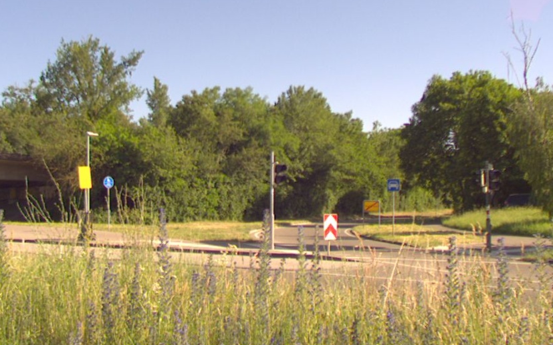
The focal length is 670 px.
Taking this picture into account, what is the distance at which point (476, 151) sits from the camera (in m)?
53.9

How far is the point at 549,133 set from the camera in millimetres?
36373

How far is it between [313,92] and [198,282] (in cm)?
7223

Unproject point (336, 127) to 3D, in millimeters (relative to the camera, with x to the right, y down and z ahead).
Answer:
(6665, -5054, 78762)

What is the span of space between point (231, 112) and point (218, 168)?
28.7 ft

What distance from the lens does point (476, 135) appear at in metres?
52.6

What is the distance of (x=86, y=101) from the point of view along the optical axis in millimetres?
58002

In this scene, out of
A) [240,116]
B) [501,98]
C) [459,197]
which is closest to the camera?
[501,98]

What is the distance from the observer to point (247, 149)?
64.9m

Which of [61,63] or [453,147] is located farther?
[453,147]

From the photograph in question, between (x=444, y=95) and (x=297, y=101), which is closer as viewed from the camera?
(x=444, y=95)

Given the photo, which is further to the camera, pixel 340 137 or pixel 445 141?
pixel 340 137

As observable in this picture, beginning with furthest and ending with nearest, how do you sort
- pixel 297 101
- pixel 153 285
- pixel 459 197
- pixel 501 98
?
pixel 297 101
pixel 459 197
pixel 501 98
pixel 153 285

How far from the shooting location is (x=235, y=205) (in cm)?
6426

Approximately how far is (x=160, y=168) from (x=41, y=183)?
49.3 feet

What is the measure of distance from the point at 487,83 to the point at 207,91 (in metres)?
29.3

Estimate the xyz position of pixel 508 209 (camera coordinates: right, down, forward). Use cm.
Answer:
(1501, 240, 4571)

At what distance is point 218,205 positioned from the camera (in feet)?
206

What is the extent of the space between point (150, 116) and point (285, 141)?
50.2 ft

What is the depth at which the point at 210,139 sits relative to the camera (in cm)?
6826

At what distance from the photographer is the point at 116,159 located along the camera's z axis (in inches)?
2321

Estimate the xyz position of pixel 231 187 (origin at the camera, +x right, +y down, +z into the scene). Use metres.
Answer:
(-4.48, 1.35, 64.00)

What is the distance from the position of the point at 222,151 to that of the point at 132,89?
1076cm
